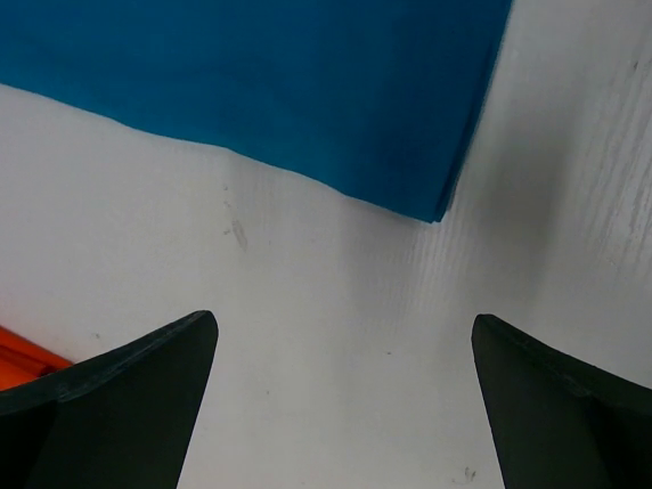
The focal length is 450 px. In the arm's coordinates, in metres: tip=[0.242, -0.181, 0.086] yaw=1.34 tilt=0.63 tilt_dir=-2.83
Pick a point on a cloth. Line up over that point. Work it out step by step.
Cloth: pixel (348, 89)
Where the gripper would land: (403, 256)
Offset right in the image ≈ -0.025 m
Offset up in the image ≈ 0.074 m
Image right, in the arm's axes = (cos(yaw), sin(yaw)) = (cos(1.34), sin(1.34)) = (0.229, 0.973)
Image up, in the arm's axes = (-sin(yaw), cos(yaw)) = (-0.973, 0.229)
Move = offset right × image right + offset up × image up = -0.025 × (0.229, 0.973) + 0.074 × (-0.973, 0.229) = (-0.078, -0.007) m
New position = tip + move = (0.242, -0.181) + (-0.078, -0.007) = (0.164, -0.188) m
Distance to move = √((-0.078)² + (-0.007)²) = 0.078 m
Lined up to begin with (within 0.02 m)? 0.078 ≥ 0.02, so no
